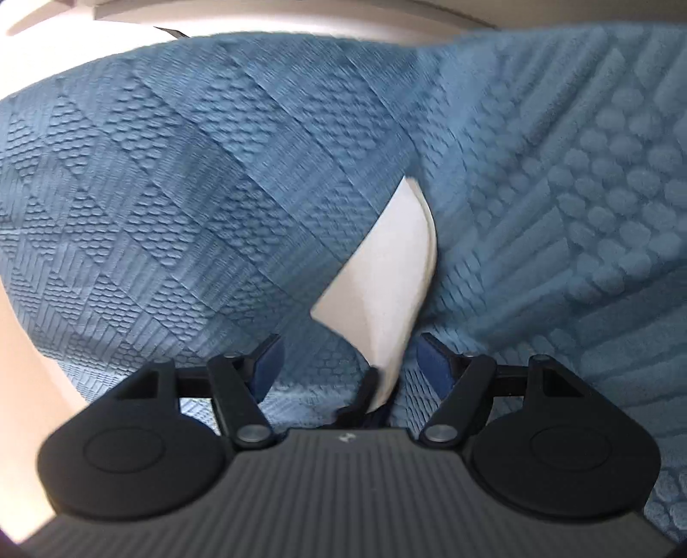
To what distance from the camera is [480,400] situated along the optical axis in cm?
6.7

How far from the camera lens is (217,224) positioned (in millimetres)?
253

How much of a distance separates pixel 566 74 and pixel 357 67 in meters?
0.159

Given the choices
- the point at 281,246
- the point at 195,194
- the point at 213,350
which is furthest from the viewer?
the point at 213,350

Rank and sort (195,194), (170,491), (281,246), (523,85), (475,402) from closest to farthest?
1. (170,491)
2. (475,402)
3. (523,85)
4. (195,194)
5. (281,246)

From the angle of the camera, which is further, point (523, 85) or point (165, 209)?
point (165, 209)

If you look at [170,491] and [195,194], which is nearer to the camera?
[170,491]

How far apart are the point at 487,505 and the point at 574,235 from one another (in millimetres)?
75

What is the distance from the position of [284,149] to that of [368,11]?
0.202 meters

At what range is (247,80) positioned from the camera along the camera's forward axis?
0.187 metres

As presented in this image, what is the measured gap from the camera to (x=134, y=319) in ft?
0.951

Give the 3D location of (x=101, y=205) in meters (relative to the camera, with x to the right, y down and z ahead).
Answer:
(-0.226, -0.056, 0.222)

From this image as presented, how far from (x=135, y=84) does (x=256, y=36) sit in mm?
100

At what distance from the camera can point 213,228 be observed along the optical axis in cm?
25.4

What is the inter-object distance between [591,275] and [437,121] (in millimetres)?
118

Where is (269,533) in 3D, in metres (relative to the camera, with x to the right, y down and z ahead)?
(-0.012, 0.039, 0.033)

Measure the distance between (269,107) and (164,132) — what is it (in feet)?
0.281

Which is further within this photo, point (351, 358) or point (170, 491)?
point (351, 358)

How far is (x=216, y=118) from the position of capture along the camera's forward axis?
0.201 meters

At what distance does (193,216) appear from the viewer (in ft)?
0.801

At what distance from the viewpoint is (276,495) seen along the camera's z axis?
4.1cm

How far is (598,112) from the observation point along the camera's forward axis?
5.9 centimetres

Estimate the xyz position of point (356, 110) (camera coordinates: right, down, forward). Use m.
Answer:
(0.005, -0.114, 0.211)
